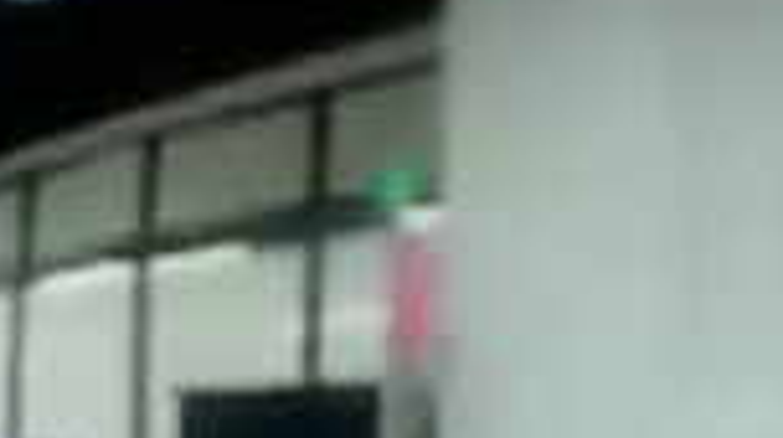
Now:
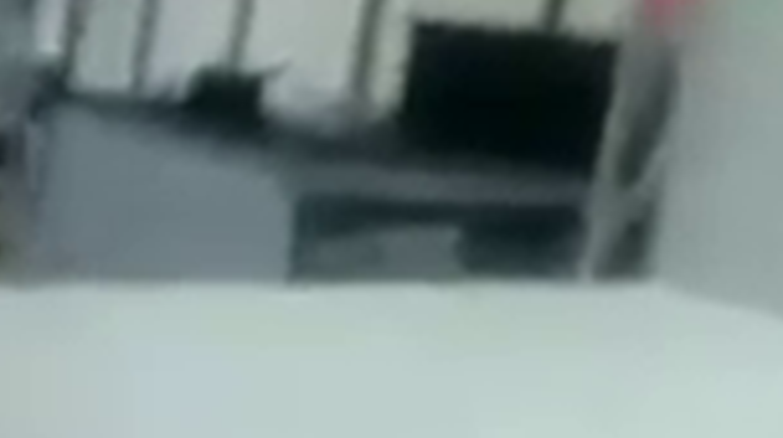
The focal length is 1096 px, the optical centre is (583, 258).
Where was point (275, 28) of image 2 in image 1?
[47, 415]
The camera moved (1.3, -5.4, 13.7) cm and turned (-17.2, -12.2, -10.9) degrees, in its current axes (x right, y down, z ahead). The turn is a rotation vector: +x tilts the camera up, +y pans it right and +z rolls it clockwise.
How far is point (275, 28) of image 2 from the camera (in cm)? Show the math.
In image 1: (47, 415)
Lens distortion: too large to triangulate
Depth ≈ 472.6 cm
